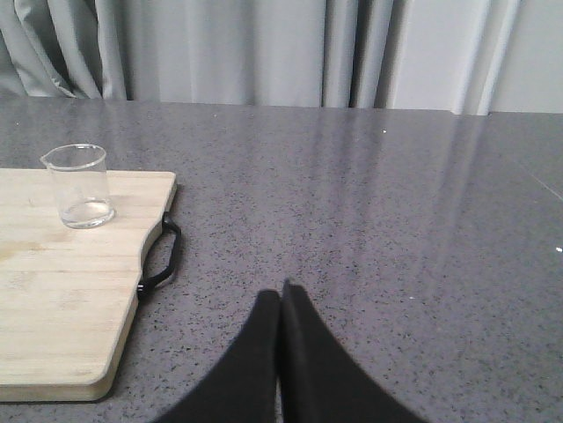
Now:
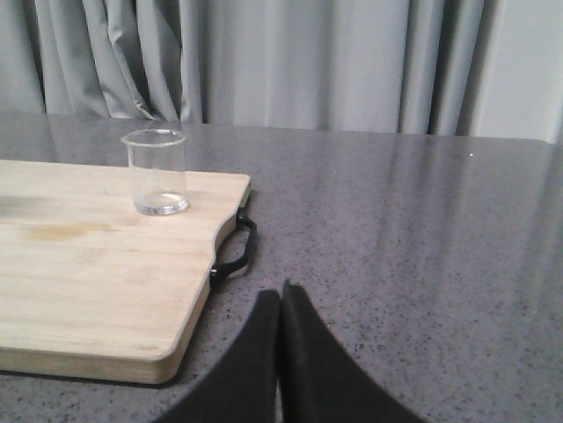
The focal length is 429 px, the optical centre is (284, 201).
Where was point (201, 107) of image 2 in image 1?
[124, 83]
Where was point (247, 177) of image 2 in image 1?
[172, 175]
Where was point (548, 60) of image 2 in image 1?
[455, 36]
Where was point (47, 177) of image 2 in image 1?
out of view
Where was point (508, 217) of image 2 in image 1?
[405, 201]
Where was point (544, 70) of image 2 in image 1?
[451, 46]
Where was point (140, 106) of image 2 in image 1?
[58, 84]
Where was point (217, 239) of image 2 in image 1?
[143, 250]
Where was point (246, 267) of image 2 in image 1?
[172, 275]
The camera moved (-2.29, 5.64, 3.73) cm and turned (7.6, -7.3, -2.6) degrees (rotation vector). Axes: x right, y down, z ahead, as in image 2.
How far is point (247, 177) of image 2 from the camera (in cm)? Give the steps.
Match in image 1: (172, 175)
Lens distortion: small
Corrected for the turn = (172, 175) rotated by (-7.6, 7.3, 2.6) degrees = (229, 228)
Disparity in y = 228 - 177 = 51 px
Pixels from centre = 228 - 201 = 27 px
Depth = (focal length * move down - pixels from centre * move ahead) / disparity = (429 * 5.64 - 27 * 3.73) / 51 = (2419.56 - 100.71) / 51 = 2318.85 / 51 = 45.5 cm
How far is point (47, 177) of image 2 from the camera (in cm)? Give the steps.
Match in image 1: out of view, so can't triangulate
Depth ≈ 43.1 cm
